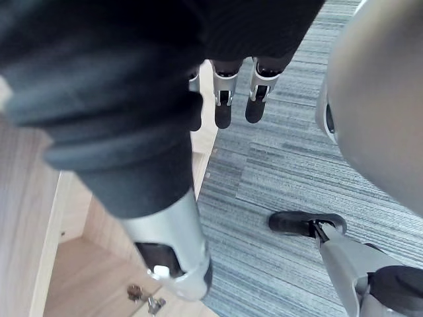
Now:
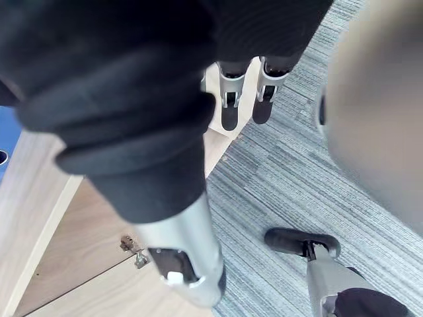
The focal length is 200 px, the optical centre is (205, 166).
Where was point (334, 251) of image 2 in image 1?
[340, 227]
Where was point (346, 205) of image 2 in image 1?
[333, 180]
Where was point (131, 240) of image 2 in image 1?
[138, 288]
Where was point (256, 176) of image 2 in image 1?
[242, 181]
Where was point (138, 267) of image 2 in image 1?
[153, 314]
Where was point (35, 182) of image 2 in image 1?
[15, 250]
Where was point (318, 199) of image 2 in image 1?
[307, 184]
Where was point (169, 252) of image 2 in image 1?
moved
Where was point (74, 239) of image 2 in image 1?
[77, 305]
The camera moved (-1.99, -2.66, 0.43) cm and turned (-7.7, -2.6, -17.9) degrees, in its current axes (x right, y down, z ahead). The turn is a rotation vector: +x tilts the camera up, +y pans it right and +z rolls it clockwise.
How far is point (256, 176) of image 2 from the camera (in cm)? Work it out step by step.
In image 1: (242, 181)
Lens distortion: small
Without the rotation = (242, 181) rotated by (7.7, 2.6, 17.9) degrees = (249, 167)
Parallax in y = 167 - 176 = -9 px, too small to triangulate
Estimated depth ≈ 61.0 cm
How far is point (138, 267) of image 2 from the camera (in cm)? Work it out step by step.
In image 1: (153, 314)
Lens distortion: small
Without the rotation = (153, 314) rotated by (7.7, 2.6, 17.9) degrees = (131, 256)
Parallax in y = 256 - 267 = -11 px
Pixels from centre = 256 - 166 = 90 px
Depth = (focal length × move down - pixels from centre × move ahead) / parallax = (200 × (-2.66) - 90 × 0.43) / (-11) = (-532 - 38.7) / (-11) = -570.7 / (-11) = 51.9 cm
